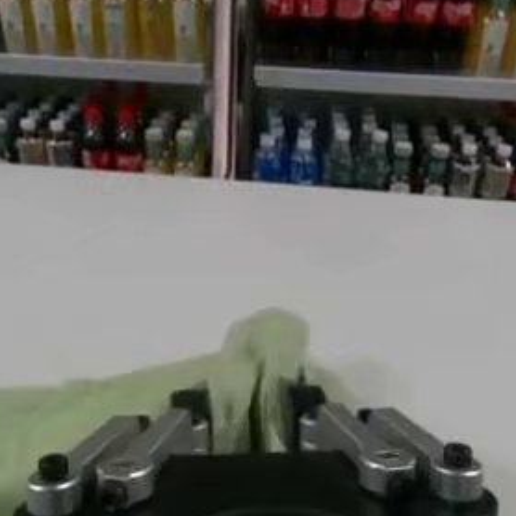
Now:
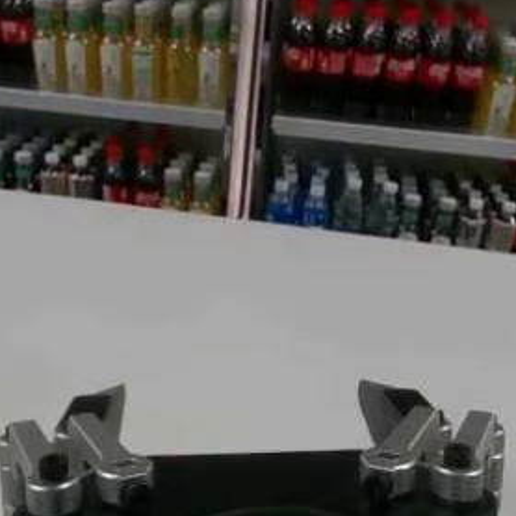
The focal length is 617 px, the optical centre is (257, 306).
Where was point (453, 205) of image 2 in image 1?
[446, 151]
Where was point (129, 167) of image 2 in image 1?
[108, 130]
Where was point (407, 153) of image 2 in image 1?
[396, 99]
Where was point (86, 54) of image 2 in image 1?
[54, 11]
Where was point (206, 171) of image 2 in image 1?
[189, 129]
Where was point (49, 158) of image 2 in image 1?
[24, 124]
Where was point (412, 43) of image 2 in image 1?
out of view
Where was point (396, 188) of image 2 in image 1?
[386, 137]
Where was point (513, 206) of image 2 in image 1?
[508, 150]
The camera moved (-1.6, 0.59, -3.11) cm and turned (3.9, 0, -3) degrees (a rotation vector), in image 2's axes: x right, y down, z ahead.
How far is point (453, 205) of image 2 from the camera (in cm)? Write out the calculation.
Same point in image 1: (446, 151)
Lens distortion: small
With the camera's turn undone = (446, 151) rotated by (-3.9, 0, 3) degrees = (450, 205)
Shift in x = 450 - 453 = -3 px, too small to triangulate
Estimated depth ≈ 138.5 cm
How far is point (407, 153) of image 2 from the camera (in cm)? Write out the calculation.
Same point in image 1: (396, 99)
Lens distortion: small
With the camera's turn undone = (396, 99) rotated by (-3.9, 0, 3) degrees = (403, 152)
Shift in x = 403 - 407 = -4 px, too small to triangulate
Estimated depth ≈ 157.9 cm
